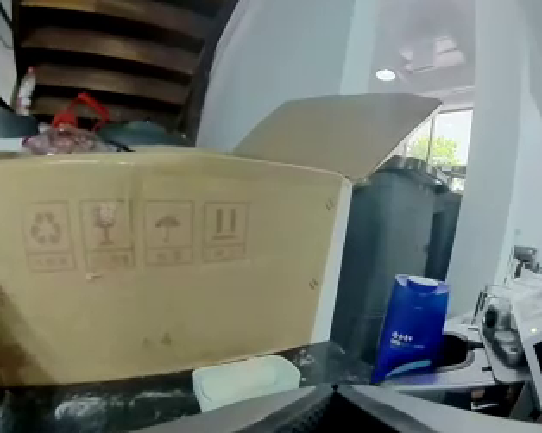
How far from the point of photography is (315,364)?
35.3 centimetres

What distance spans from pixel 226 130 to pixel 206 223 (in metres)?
1.36

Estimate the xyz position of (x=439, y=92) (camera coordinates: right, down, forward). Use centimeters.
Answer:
(385.9, -318.3, 525.1)

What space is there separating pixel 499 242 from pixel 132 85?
245.7 centimetres

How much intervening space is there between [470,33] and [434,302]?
19.050 feet

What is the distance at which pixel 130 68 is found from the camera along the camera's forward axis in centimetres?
172.1

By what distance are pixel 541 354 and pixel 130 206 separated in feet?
1.21

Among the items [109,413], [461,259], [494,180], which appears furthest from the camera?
[461,259]

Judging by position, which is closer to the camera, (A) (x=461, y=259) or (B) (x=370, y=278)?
(B) (x=370, y=278)

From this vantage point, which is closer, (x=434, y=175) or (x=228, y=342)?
(x=228, y=342)

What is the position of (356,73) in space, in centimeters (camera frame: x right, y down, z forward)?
(21.9, -40.7, 66.7)

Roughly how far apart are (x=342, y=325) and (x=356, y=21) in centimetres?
103.0

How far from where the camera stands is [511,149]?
0.86 m

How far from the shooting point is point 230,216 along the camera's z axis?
29.8 cm

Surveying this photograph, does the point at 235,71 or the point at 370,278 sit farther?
the point at 235,71

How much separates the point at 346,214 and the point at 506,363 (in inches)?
22.63

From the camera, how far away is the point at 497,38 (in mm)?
925

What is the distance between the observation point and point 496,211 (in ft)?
2.96

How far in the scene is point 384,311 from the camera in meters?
0.86

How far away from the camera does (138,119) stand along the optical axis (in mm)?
2054

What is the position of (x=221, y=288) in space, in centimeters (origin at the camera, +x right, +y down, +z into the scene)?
(-6.2, 8.7, 31.3)

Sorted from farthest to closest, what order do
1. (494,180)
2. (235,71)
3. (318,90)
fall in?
(235,71) > (494,180) > (318,90)

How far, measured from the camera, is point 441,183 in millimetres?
991
